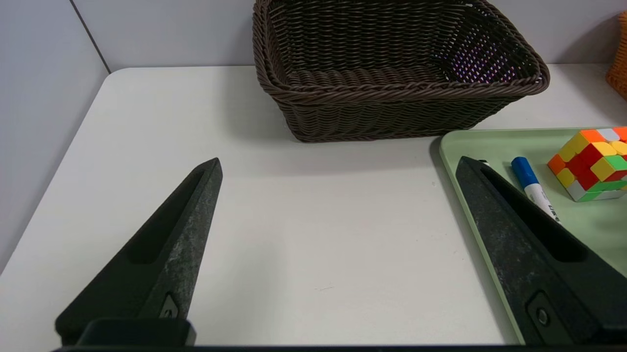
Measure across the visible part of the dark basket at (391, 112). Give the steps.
Physical span ≈ 29.2 cm
Edges: (256, 71), (548, 71)
Span in the image = 548 - 256 = 292 px
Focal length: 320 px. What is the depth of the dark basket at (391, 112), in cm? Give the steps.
Depth = focal length * physical span / span in the image = 320 * 29.2 / 292 = 32.0 cm
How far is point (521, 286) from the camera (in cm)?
8.2
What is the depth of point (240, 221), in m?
0.312
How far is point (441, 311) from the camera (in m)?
0.267
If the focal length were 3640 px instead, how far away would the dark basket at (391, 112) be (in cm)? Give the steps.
Depth = focal length * physical span / span in the image = 3640 * 29.2 / 292 = 364.0 cm
